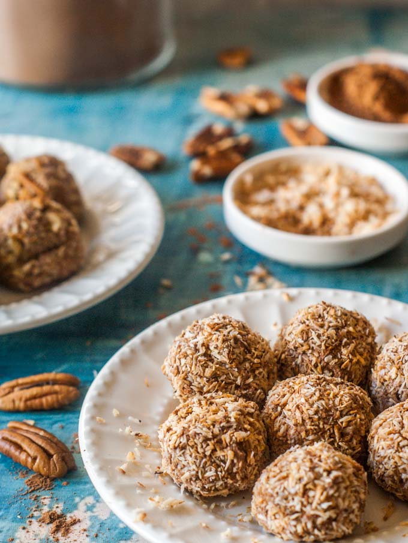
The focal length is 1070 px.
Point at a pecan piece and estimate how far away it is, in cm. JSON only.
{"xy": [138, 156], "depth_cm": 56.1}
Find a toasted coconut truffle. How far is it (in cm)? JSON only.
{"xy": [311, 494], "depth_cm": 32.7}
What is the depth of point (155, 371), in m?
0.391
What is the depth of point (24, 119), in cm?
61.3
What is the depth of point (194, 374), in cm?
36.4
